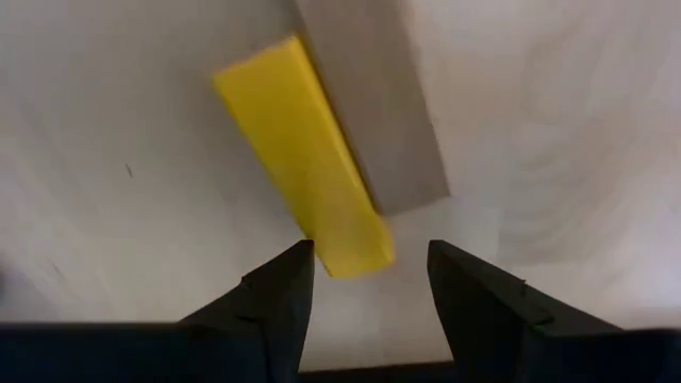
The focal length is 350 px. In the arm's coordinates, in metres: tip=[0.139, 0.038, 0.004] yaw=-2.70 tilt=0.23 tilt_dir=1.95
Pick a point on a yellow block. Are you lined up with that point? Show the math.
Yellow block: pixel (303, 152)
Spot straight below the gripper: (375, 252)
Gap right in the picture: about -0.020 m
Gap up in the picture: about 0.036 m
Picture right, in the arm's axes = (cos(yaw), sin(yaw)) = (cos(-2.70), sin(-2.70)) = (-0.904, -0.427)
Picture up, in the arm's axes = (-sin(yaw), cos(yaw)) = (0.427, -0.904)
Move = gap right * picture right + gap up * picture up = -0.020 * (-0.904, -0.427) + 0.036 * (0.427, -0.904) = (0.033, -0.024) m
Target = tip + move = (0.139, 0.038) + (0.033, -0.024) = (0.172, 0.014) m
Length of the move = sqrt(0.033^2 + (-0.024)^2) = 0.041 m
Lined up (within 0.02 m)? 0.041 >= 0.02, so no
